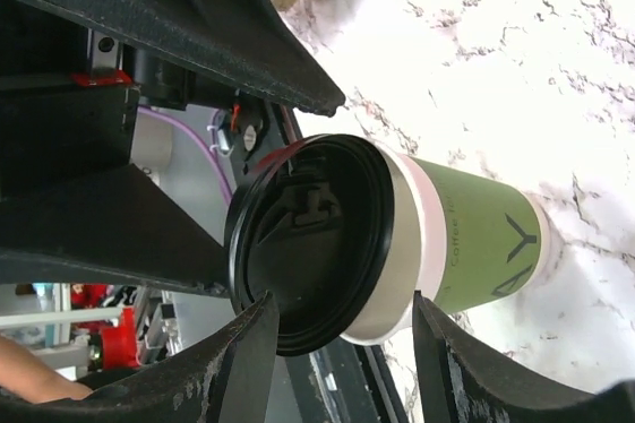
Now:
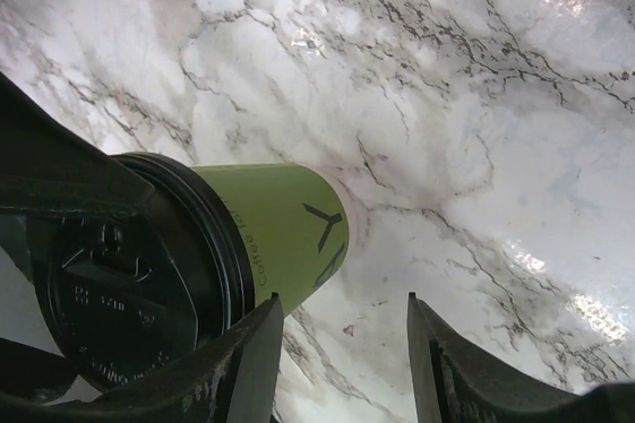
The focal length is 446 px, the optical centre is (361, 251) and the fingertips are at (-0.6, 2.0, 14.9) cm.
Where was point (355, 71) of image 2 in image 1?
[590, 110]
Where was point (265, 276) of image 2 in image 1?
[457, 259]
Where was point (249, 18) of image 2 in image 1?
[500, 53]
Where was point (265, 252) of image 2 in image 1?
[463, 239]
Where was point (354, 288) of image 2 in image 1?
[526, 316]
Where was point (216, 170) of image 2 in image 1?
[432, 164]
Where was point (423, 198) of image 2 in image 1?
[628, 243]
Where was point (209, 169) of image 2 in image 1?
[426, 162]
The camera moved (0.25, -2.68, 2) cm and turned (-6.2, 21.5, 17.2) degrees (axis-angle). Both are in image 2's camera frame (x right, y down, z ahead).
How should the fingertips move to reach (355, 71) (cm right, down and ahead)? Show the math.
Match in image 1: (590, 110)
Lens distortion: small
Without the rotation = (590, 110) rotated by (6.2, -21.5, -17.2) degrees = (359, 36)
Shift in y = 36 − 71 = -35 px
Pixels from centre = 36 − 251 = -215 px
Depth = (focal length × move down − pixels from centre × move ahead) ÷ shift = (446 × (-2.68) − (-215) × 2) ÷ (-35) = (-1195.28 − (-430)) ÷ (-35) = -765.28 ÷ (-35) = 21.9 cm
Right of the camera = (x − centre x) × depth ÷ focal length = (355 − 361) × 21.9 ÷ 446 = -0.3 cm
Down from the camera = (y − centre y) × depth ÷ focal length = (71 − 251) × 21.9 ÷ 446 = -8.8 cm
From the fingertips = (right, down, depth) − fingertips = (-0.3, -8.8, 21.9) − (-0.6, 2.0, 14.9) = (0.3, -10.8, 7.0) cm
Would the fingertips close on that exact spot? no
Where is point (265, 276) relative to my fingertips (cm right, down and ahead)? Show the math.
Match in image 1: (457, 259)
Lens distortion: small
Without the rotation = (457, 259) rotated by (6.2, -21.5, -17.2) degrees = (281, 207)
Shift in y = 207 − 276 = -69 px
Pixels from centre = 207 − 251 = -44 px
Depth = (focal length × move down − pixels from centre × move ahead) ÷ shift = (446 × (-2.68) − (-44) × 2) ÷ (-69) = (-1195.28 − (-88)) ÷ (-69) = -1107.28 ÷ (-69) = 16.0 cm
Right of the camera = (x − centre x) × depth ÷ focal length = (265 − 361) × 16.0 ÷ 446 = -3.4 cm
Down from the camera = (y − centre y) × depth ÷ focal length = (276 − 251) × 16.0 ÷ 446 = 0.9 cm
From the fingertips = (right, down, depth) − fingertips = (-3.4, 0.9, 16.0) − (-0.6, 2.0, 14.9) = (-2.8, -1.1, 1.1) cm
Would the fingertips close on that exact spot? no
